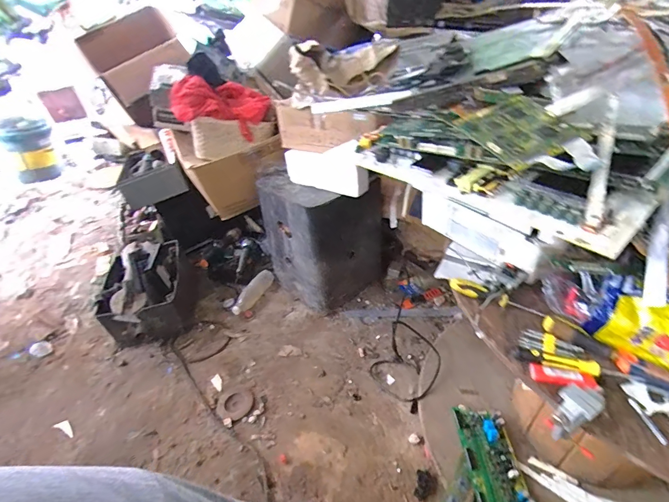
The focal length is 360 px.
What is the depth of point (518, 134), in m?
0.47
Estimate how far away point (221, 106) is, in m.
1.13
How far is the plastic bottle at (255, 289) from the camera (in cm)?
130.4
